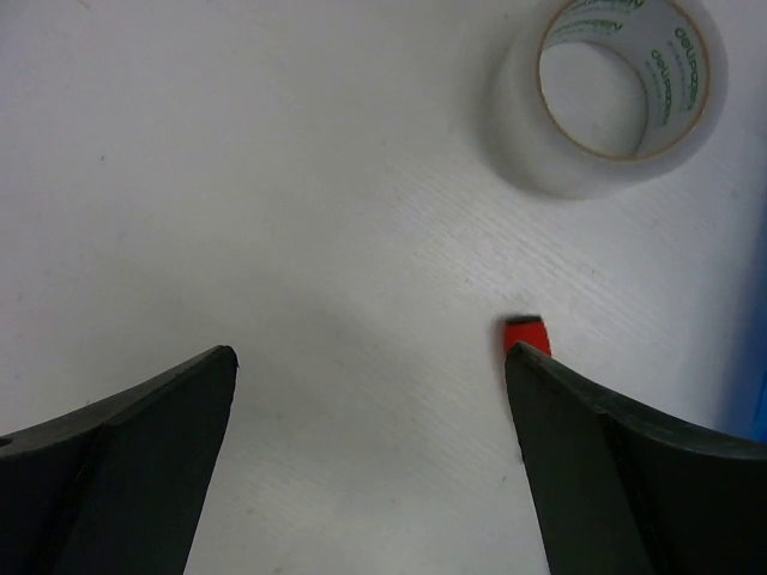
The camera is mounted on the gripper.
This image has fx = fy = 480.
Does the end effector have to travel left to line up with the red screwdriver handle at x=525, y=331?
No.
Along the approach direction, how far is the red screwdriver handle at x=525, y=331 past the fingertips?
Estimated 57 millimetres.
